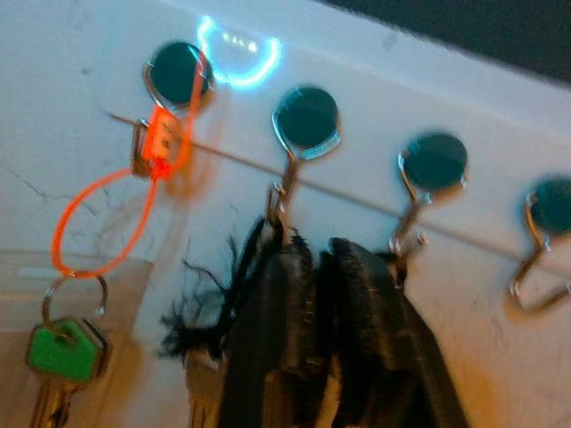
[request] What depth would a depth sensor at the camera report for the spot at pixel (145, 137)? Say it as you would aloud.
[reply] ten centimetres
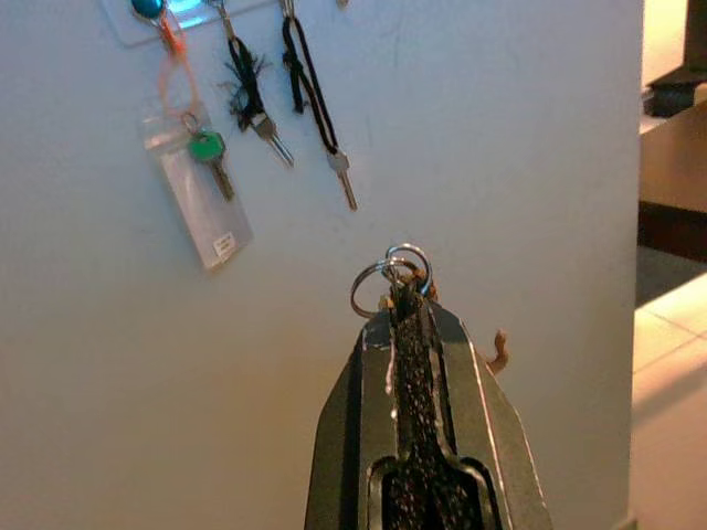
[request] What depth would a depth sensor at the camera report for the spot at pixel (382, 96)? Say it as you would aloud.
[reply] thirty-four centimetres
